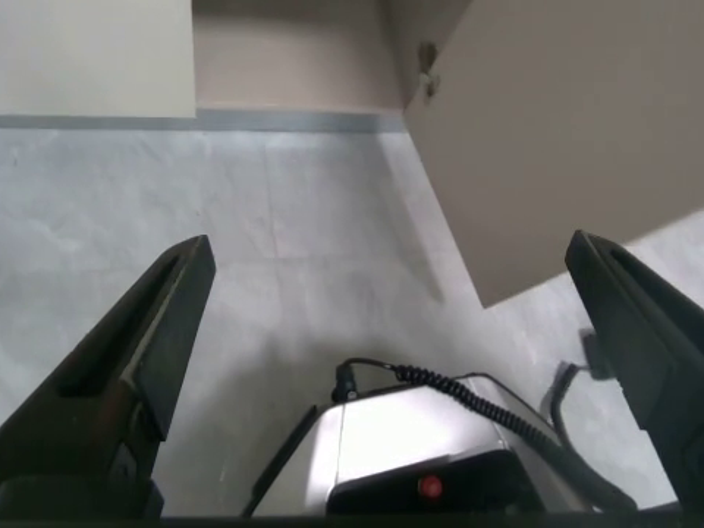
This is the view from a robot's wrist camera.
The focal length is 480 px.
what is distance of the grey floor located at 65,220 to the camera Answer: 79.7 cm.
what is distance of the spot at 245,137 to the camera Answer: 93.8 cm.
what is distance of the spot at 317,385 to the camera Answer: 82.7 cm.
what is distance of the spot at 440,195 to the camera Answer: 84.7 cm.
